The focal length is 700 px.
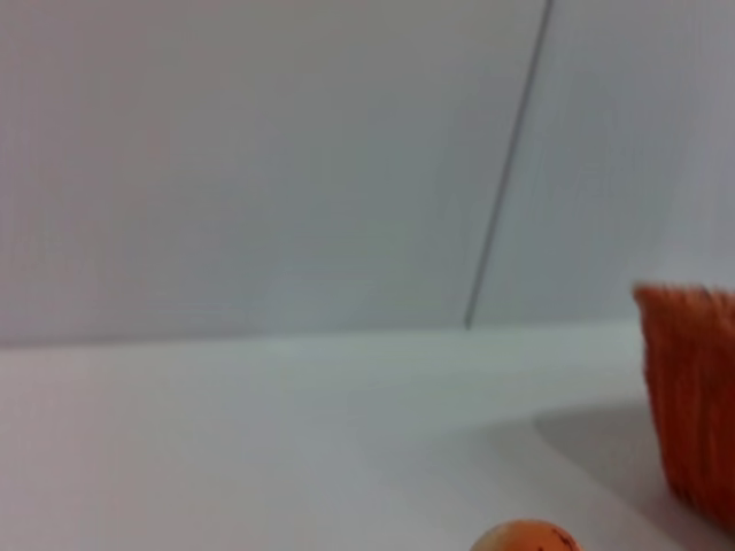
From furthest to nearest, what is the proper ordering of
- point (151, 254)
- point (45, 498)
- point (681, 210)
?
1. point (681, 210)
2. point (151, 254)
3. point (45, 498)

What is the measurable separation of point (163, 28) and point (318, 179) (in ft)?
0.457

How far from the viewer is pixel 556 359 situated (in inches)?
23.46

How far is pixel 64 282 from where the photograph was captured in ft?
1.453

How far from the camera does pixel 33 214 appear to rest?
416 millimetres

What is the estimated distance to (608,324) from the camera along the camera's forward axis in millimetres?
691

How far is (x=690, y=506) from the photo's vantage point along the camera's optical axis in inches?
16.76

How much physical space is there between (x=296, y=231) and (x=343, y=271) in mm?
54

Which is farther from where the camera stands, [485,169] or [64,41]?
[485,169]

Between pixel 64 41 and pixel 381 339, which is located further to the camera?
pixel 381 339

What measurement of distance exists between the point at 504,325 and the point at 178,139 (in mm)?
334

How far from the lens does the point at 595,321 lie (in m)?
0.676

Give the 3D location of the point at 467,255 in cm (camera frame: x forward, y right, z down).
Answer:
(57.6, 8.9, -1.9)

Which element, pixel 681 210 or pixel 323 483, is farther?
pixel 681 210

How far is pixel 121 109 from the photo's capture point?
415 millimetres

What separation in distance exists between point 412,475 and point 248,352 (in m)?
0.159

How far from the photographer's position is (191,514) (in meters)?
0.336

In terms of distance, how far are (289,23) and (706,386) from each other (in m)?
0.324

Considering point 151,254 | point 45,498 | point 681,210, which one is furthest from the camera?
point 681,210

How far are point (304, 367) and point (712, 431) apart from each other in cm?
25.8

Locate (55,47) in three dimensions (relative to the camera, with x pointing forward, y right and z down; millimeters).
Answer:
(388, -167, -127)

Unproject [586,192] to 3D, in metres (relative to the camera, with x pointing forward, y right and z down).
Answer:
(0.600, 0.193, -0.074)

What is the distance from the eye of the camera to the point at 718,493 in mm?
402
